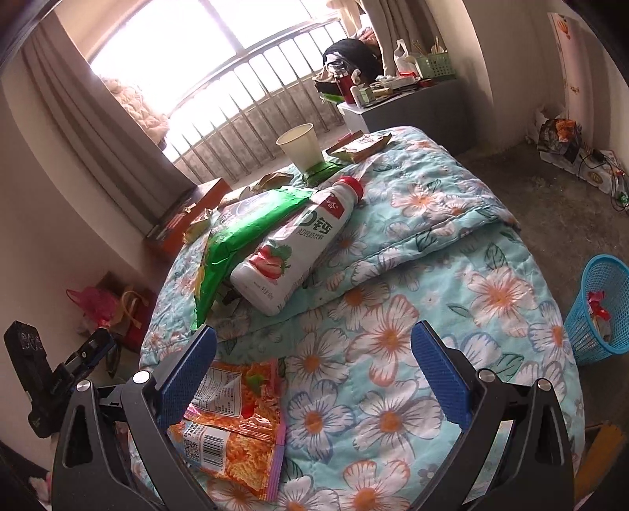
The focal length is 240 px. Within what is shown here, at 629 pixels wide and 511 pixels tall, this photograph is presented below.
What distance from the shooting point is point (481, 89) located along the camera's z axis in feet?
2.45

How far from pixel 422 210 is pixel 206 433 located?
327 mm

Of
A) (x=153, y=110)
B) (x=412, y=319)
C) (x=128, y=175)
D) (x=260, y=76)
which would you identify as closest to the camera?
(x=412, y=319)

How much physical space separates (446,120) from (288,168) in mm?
944

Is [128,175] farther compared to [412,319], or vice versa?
[128,175]

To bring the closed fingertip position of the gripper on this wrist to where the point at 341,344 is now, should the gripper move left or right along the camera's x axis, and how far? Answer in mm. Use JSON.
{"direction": "right", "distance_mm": 26}

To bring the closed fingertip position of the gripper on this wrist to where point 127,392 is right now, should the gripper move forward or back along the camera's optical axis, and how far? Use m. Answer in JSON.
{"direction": "back", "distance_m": 0.077}

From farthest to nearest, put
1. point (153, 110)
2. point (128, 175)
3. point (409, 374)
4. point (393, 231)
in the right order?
point (153, 110) → point (128, 175) → point (393, 231) → point (409, 374)

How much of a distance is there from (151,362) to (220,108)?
2274 millimetres

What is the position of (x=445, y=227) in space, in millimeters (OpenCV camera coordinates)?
(136, -32, 218)

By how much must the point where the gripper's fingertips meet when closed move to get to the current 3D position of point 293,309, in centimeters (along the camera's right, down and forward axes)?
(-2.1, 1.9, 13.4)

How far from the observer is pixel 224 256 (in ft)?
0.84

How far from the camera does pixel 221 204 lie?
0.50 meters

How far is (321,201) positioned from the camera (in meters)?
0.27

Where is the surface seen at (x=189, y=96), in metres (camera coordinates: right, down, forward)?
(-1.148, -1.531, 1.675)

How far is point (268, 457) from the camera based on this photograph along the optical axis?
6.21 inches

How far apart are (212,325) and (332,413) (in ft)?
0.67

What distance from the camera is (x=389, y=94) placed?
88.3 cm

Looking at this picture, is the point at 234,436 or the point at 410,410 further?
the point at 234,436

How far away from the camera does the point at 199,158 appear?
6.992 feet

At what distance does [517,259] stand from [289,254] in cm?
23.0

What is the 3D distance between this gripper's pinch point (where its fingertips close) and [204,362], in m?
0.06

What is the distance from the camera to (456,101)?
0.83 meters

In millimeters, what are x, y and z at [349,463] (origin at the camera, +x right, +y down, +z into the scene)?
(29, 159, 136)

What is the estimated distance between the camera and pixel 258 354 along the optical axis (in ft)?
0.81

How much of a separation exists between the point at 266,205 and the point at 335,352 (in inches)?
7.43

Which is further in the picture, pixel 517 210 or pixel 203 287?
pixel 517 210
